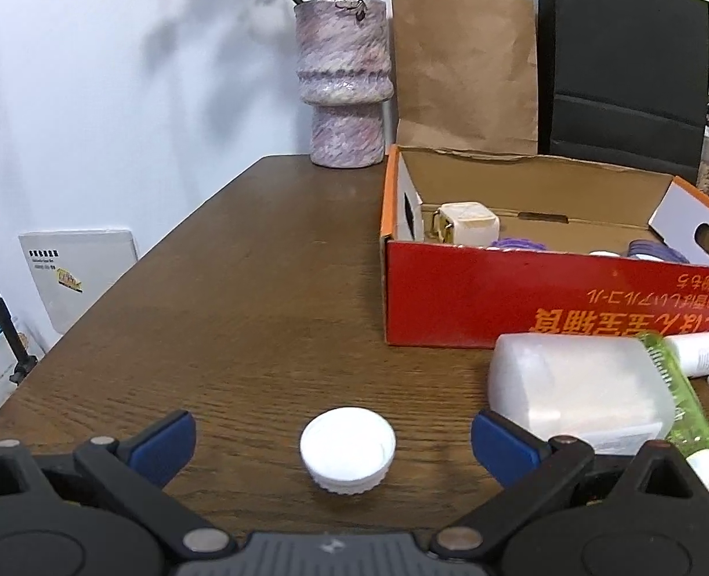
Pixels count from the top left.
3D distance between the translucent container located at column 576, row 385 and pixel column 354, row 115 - 19.3 inches
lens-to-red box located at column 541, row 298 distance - 9.0 inches
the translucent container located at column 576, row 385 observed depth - 6.7 inches
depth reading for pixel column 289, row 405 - 8.8 inches
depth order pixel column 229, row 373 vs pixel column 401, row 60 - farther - pixel column 401, row 60
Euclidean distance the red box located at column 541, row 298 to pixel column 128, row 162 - 32.4 inches
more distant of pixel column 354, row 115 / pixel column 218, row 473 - pixel column 354, row 115
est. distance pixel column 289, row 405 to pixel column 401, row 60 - 21.1 inches
